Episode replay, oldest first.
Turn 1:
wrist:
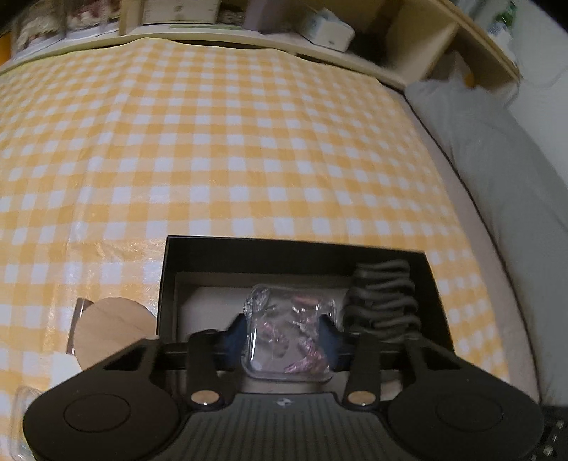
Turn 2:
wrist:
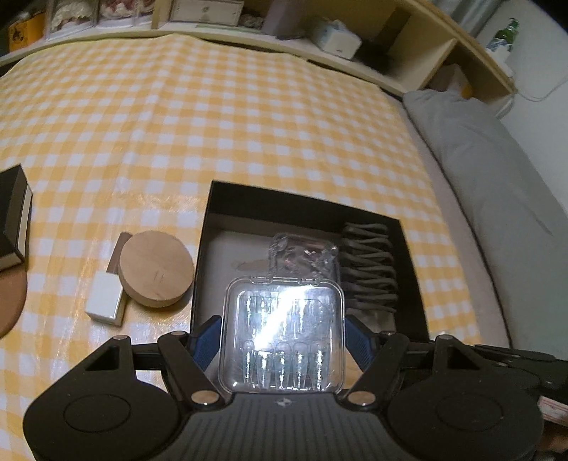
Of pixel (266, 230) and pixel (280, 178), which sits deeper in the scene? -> Comparing how far pixel (266, 230) and pixel (280, 178) are from the camera, the farther is pixel (280, 178).
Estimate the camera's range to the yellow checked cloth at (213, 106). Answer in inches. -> The yellow checked cloth at (213, 106) appears at a camera distance of 13.2 inches.
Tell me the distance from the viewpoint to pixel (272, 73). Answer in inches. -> The image puts pixel (272, 73) at a depth of 16.4 inches.
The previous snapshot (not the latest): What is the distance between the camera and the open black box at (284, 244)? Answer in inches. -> From the lens, the open black box at (284, 244) is about 6.7 inches away.
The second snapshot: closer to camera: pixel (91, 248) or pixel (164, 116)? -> Comparing pixel (91, 248) and pixel (164, 116), the smaller distance from the camera belongs to pixel (91, 248).
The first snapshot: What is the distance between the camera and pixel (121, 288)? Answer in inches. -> From the lens, pixel (121, 288) is about 7.1 inches away.
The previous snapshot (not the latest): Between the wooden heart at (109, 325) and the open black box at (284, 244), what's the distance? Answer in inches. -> distance from the wooden heart at (109, 325) to the open black box at (284, 244) is roughly 5.1 inches
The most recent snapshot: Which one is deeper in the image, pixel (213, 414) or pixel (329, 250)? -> Of pixel (329, 250) and pixel (213, 414), the more remote from the camera is pixel (329, 250).
